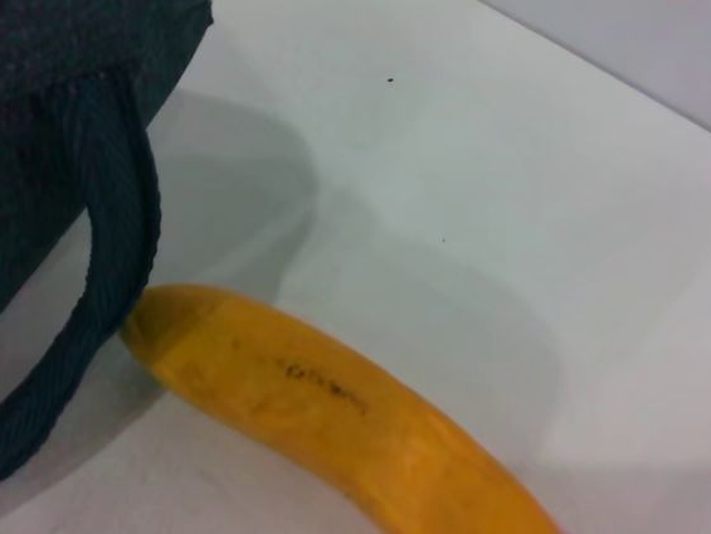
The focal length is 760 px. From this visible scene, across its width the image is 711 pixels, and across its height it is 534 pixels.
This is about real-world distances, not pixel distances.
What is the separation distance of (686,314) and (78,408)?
0.637 feet

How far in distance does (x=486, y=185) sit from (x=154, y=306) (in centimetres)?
13.3

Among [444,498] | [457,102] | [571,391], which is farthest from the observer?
[457,102]

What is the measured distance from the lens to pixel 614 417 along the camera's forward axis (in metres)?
0.232

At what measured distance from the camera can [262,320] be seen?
0.209 meters

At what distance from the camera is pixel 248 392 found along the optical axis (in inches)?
7.79

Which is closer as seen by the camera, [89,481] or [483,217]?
[89,481]

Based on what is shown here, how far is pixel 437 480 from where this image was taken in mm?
184

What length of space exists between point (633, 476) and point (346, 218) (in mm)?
124

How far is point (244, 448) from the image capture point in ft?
0.709

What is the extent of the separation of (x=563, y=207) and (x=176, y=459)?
0.529 feet

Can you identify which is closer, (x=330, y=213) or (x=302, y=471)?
(x=302, y=471)

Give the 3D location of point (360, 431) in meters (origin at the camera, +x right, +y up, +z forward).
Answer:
(0.001, -0.041, 0.191)

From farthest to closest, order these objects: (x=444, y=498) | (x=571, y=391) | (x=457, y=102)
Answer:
(x=457, y=102) > (x=571, y=391) > (x=444, y=498)

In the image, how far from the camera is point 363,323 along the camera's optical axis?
246mm

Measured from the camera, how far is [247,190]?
0.909 feet

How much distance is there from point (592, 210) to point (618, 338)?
5.4cm

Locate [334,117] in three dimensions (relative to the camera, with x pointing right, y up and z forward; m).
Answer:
(-0.008, 0.059, 0.302)

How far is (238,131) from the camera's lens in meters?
0.295

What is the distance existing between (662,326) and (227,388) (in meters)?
0.145

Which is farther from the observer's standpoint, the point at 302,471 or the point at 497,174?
the point at 497,174

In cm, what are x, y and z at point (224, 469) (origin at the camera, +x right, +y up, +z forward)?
(-3.6, -5.6, 21.3)

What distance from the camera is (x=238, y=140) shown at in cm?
29.2
